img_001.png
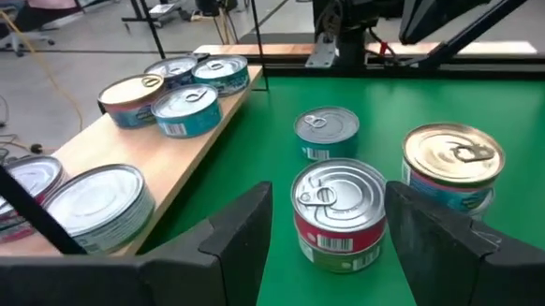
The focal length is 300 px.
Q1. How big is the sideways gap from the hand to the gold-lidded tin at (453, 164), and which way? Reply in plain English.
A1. Roughly 4.8 inches to the right.

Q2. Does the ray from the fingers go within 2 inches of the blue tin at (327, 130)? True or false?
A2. False.

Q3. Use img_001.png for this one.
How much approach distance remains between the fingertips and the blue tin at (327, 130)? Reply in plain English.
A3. Roughly 10.9 inches.

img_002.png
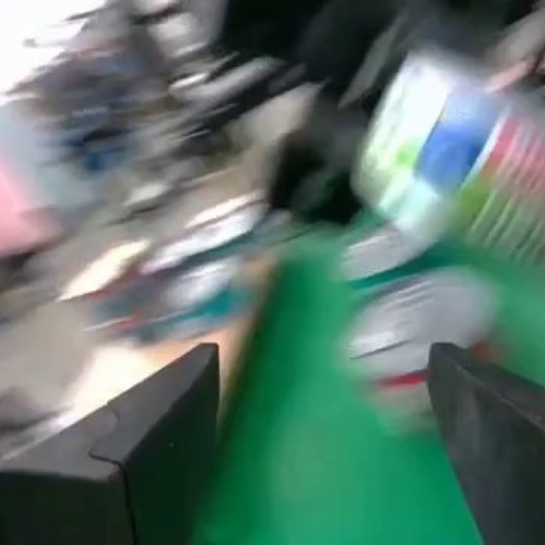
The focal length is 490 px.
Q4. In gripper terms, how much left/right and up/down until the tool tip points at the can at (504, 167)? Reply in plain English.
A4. Just 1.5 inches to the right and 1.6 inches up.

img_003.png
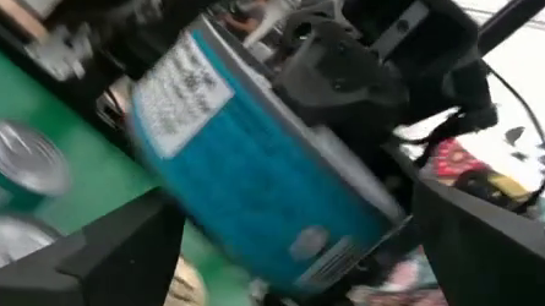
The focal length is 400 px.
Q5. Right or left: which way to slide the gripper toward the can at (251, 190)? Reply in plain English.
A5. I'm going with left.

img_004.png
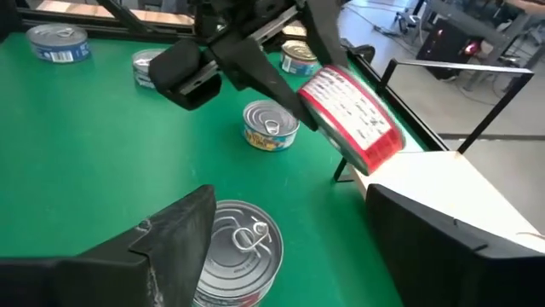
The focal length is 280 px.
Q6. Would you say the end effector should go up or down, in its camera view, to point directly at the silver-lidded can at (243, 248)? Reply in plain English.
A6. Down, in the camera frame.

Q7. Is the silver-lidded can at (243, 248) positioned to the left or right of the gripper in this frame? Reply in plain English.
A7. Left, that's it.

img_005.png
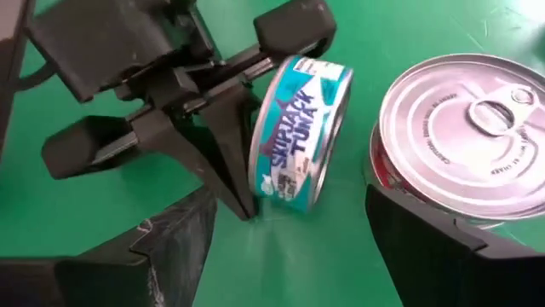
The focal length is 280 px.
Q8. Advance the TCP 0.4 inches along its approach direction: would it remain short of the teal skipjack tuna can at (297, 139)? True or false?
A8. True.

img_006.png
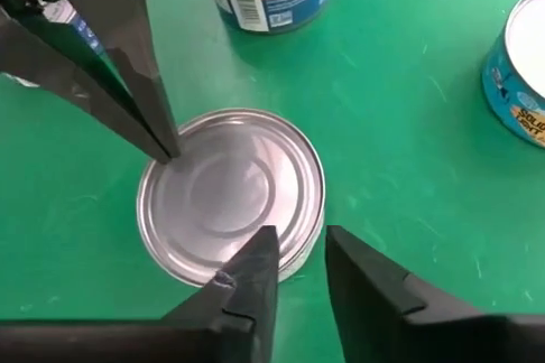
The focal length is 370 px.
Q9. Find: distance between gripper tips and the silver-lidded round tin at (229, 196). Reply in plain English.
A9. Distance is 2.4 inches.

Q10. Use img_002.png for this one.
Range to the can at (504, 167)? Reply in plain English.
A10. 4.1 inches.

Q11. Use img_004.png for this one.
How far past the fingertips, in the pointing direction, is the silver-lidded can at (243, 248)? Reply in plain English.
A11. 3.6 inches.

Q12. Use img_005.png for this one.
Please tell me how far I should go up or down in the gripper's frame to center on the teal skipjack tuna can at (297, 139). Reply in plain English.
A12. Moving 0.7 inches up aligns it.

